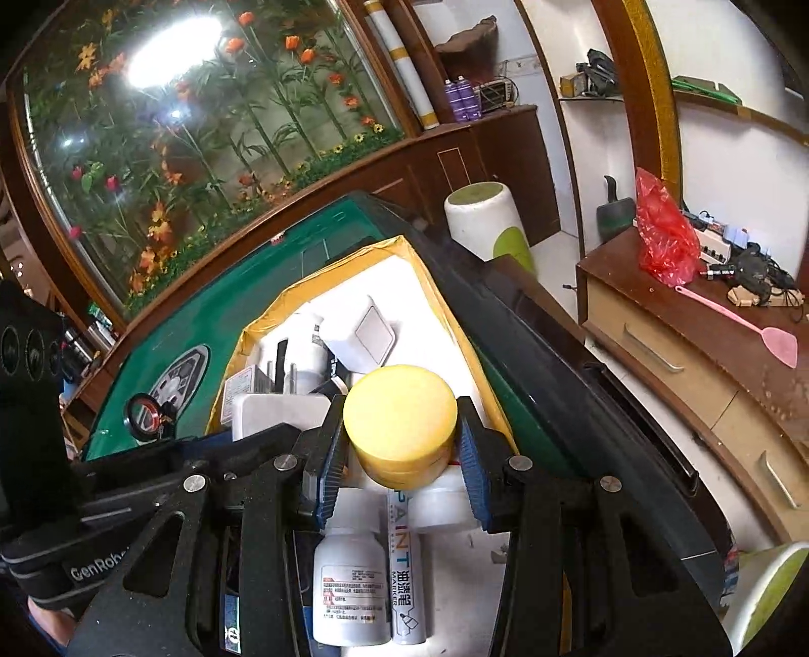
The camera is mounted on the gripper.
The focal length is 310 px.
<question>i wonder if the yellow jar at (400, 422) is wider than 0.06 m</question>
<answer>no</answer>
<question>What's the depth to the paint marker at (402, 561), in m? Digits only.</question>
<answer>0.112</answer>
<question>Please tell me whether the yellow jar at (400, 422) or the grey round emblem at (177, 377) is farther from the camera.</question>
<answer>grey round emblem</answer>
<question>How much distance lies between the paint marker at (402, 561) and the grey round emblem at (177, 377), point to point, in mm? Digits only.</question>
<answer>452</answer>
